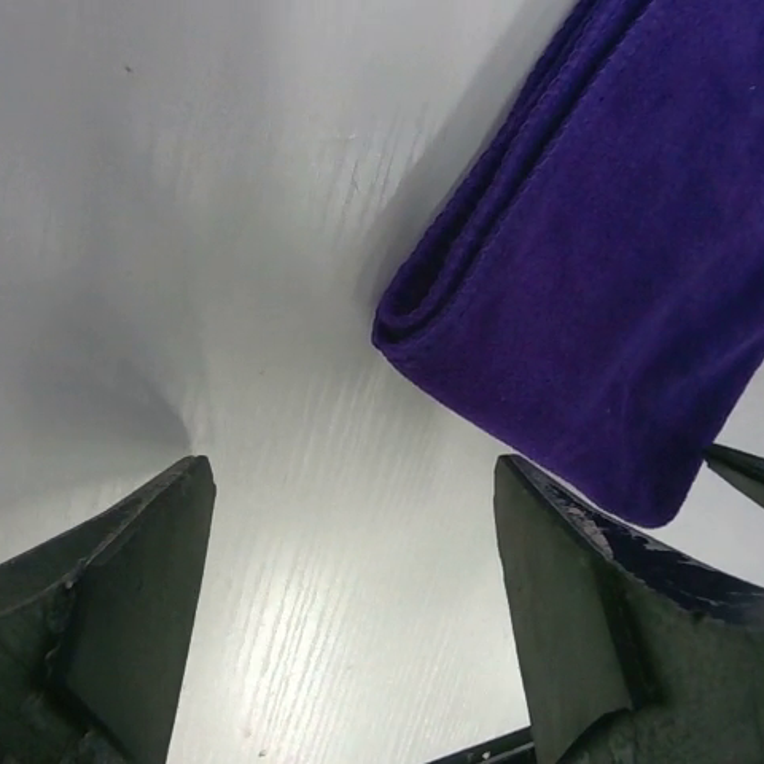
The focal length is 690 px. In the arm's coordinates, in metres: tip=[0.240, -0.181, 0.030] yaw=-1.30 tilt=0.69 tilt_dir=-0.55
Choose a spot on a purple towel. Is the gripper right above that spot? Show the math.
Purple towel: pixel (726, 126)
Spot straight below the gripper: (298, 424)
Offset right in the picture ≈ 0.130 m
Offset up in the picture ≈ 0.065 m
Picture right, in the arm's axes = (cos(yaw), sin(yaw)) = (cos(-1.30), sin(-1.30)) = (0.267, -0.964)
Picture up, in the arm's axes = (-sin(yaw), cos(yaw)) = (0.964, 0.267)
Move = offset right · picture right + offset up · picture up = 0.130 · (0.267, -0.964) + 0.065 · (0.964, 0.267) = (0.097, -0.108) m
Goal = tip + move = (0.240, -0.181) + (0.097, -0.108) = (0.337, -0.289) m
Distance to move = √(0.097² + (-0.108)²) = 0.145 m
Lined up (within 0.02 m)? 0.145 ≥ 0.02, so no
